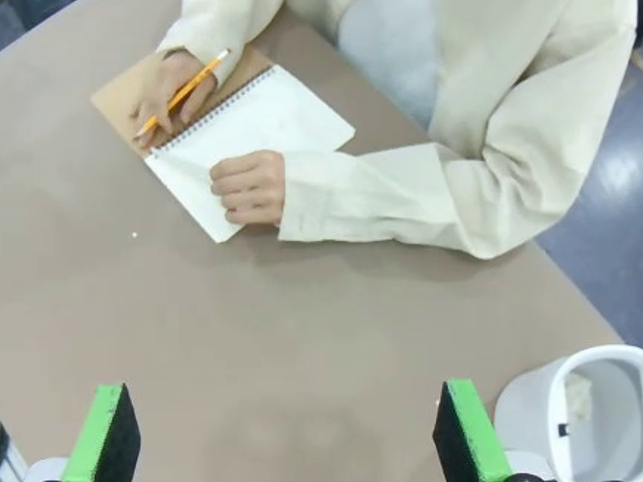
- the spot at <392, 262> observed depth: 574 mm.
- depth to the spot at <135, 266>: 561 mm.
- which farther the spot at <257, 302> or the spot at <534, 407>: The spot at <257, 302>.
